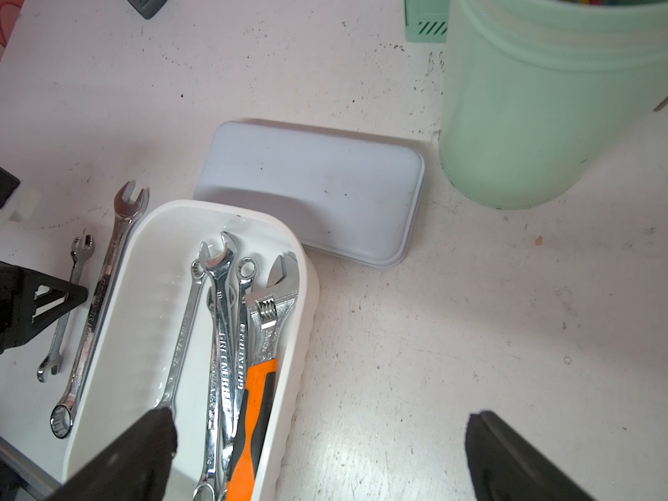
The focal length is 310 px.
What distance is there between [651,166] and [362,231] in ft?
0.682

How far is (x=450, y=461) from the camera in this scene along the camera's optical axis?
0.217 m

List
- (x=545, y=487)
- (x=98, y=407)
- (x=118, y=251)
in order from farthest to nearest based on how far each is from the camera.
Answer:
(x=118, y=251), (x=98, y=407), (x=545, y=487)

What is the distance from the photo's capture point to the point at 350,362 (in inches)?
9.86

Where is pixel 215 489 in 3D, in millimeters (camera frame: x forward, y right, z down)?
(253, -101, 189)

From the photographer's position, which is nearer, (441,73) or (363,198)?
(363,198)

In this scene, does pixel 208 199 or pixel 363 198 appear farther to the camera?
pixel 208 199

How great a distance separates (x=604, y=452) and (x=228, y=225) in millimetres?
314

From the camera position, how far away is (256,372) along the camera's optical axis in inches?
10.00

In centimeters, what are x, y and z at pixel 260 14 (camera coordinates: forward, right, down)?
(35.4, -8.5, -25.4)

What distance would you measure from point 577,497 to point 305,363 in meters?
0.216

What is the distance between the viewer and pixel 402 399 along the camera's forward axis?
234mm

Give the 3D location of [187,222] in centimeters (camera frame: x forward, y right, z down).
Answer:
(28.2, -13.7, -2.4)

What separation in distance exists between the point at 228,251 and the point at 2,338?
0.645ft

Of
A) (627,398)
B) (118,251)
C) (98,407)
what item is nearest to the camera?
(627,398)

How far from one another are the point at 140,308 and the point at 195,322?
0.049m

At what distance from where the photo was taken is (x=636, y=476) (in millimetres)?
190

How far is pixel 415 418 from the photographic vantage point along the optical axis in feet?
0.751

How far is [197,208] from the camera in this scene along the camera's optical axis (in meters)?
0.252

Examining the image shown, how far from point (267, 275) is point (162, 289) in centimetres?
10.9

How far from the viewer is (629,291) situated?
20.9 centimetres

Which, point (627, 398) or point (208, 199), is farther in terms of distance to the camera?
point (208, 199)

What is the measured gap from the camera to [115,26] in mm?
428
